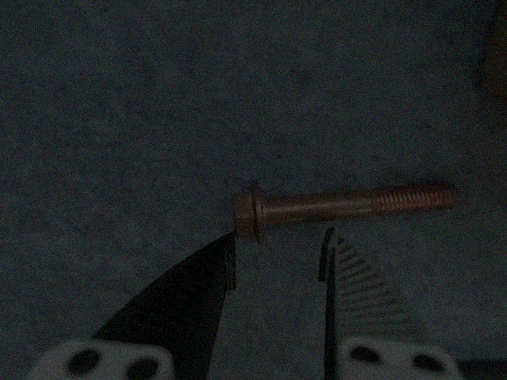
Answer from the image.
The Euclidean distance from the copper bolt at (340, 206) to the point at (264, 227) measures 2.5 centimeters.
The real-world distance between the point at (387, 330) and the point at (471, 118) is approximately 6.8 centimeters.
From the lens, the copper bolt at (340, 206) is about 11.3 centimeters away.
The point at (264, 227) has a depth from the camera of 11.4 centimeters.
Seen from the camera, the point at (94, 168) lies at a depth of 11.7 centimeters.
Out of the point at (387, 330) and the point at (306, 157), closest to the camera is the point at (387, 330).
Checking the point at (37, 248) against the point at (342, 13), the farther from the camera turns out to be the point at (37, 248).
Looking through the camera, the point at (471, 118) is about 10.7 centimeters away.
